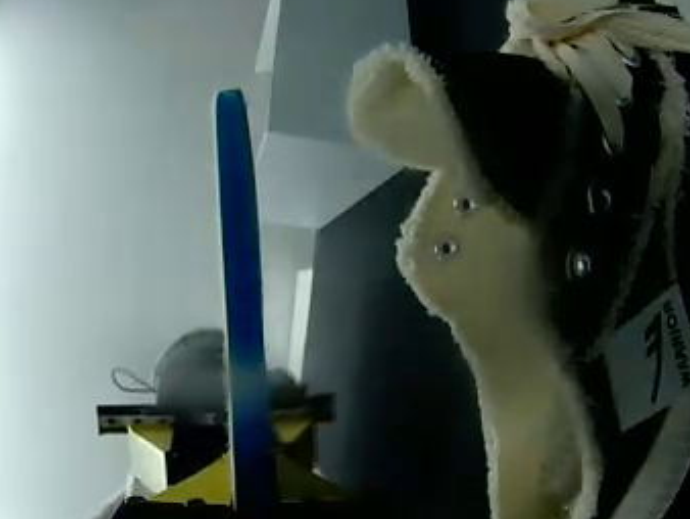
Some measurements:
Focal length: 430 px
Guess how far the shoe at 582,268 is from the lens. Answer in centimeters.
9.5 centimeters
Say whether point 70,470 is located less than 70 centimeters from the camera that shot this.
no
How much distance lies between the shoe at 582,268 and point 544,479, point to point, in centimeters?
9.5 centimeters
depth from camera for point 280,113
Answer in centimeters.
36.3 centimeters
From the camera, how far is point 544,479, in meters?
0.140 meters
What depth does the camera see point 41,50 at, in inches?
54.1 inches
